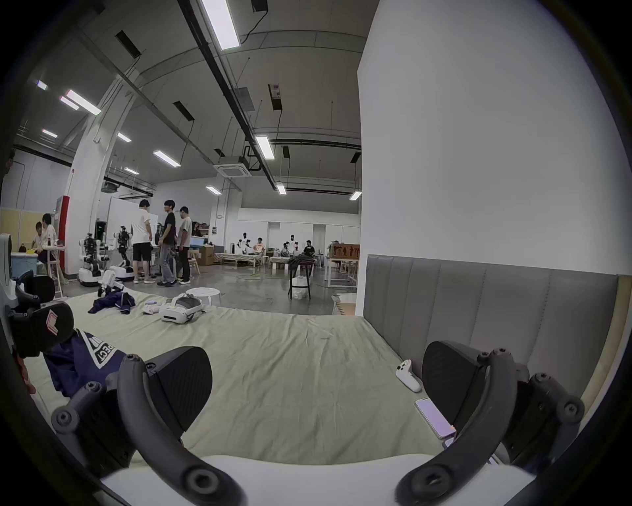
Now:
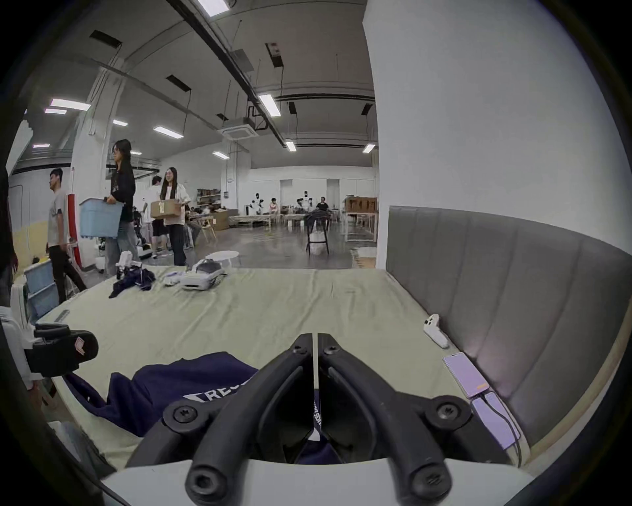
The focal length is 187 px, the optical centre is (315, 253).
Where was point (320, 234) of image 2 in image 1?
[302, 279]
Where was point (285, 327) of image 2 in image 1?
[257, 369]
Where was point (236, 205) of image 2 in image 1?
[223, 242]
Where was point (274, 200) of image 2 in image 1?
[260, 240]
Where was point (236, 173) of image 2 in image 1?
[226, 210]
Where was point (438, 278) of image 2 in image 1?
[411, 325]
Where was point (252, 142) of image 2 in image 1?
[244, 182]
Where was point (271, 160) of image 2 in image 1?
[261, 201]
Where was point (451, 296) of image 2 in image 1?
[423, 342]
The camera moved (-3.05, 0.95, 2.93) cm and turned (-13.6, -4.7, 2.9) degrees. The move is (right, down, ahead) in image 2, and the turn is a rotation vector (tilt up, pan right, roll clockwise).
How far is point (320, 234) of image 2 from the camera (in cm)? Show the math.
Same point in image 1: (302, 279)
Lens distortion: small
With the camera's turn undone = (302, 279) rotated by (13.6, 4.7, -2.9) degrees = (318, 235)
Parallax in x = 318 − 320 = -2 px, too small to triangulate
Estimated depth ≈ 323.1 cm
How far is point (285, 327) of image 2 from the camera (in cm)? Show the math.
Same point in image 1: (257, 369)
Lens distortion: too large to triangulate
Estimated depth ≈ 55.3 cm
